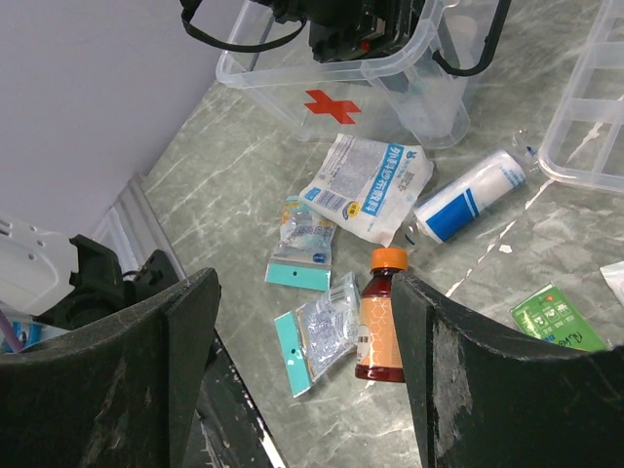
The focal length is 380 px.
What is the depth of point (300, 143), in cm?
44.9
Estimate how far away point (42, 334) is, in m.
0.62
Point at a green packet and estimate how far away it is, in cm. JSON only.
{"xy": [547, 316], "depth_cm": 23.7}
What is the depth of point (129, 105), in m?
0.59
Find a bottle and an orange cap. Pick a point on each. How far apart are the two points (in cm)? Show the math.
Bottle: pixel (380, 365), depth ≈ 26.5 cm
Orange cap: pixel (384, 257), depth ≈ 29.8 cm
Gap across the image ≈ 7.2 cm
Depth gap = 29.8 - 26.5 = 3.3 cm
Straight-line distance = √(gap across the image² + depth gap²) = √(7.2² + 3.3²) = 7.9 cm
